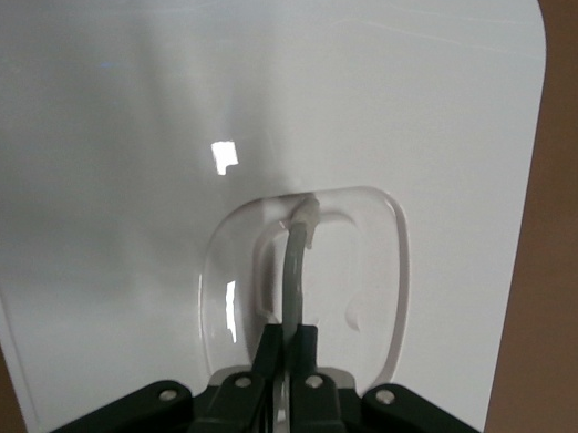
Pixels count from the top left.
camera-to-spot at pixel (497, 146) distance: 9 in
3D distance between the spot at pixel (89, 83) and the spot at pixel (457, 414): 12 in
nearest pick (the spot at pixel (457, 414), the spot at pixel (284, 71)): The spot at pixel (284, 71)
